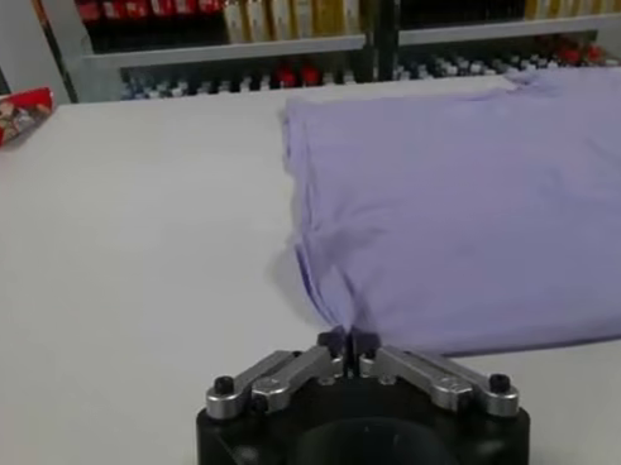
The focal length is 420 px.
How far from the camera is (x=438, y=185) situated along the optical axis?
1.231 ft

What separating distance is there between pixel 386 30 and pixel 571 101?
857mm

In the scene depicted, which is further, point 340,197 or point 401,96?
point 401,96

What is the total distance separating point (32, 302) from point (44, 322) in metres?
0.027

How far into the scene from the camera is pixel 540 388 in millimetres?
208

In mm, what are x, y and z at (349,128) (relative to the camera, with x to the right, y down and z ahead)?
(46, -121, 486)

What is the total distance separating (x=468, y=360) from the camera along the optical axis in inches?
9.75

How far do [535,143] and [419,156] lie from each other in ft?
0.417

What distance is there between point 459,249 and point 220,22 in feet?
4.173

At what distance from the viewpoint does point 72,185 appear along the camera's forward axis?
1.400ft

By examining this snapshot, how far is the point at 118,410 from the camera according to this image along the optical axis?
21.5 centimetres

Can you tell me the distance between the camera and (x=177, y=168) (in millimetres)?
441

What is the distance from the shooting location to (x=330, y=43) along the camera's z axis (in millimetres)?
1327

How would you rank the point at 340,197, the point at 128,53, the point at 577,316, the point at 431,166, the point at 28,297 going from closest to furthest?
the point at 577,316 < the point at 28,297 < the point at 340,197 < the point at 431,166 < the point at 128,53

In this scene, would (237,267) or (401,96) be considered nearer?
(237,267)

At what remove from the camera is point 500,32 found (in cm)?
133.1

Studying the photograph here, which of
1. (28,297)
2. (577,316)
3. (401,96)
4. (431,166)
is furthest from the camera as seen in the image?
(401,96)

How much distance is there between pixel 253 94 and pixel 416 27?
932mm

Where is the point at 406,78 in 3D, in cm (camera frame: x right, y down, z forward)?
(33.5, -53.3, 144.4)

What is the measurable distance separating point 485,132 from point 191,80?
132.4cm

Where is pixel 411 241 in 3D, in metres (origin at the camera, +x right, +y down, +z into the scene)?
(0.076, 0.007, 0.309)

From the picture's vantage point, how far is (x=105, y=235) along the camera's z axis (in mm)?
348

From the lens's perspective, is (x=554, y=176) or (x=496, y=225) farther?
(x=554, y=176)
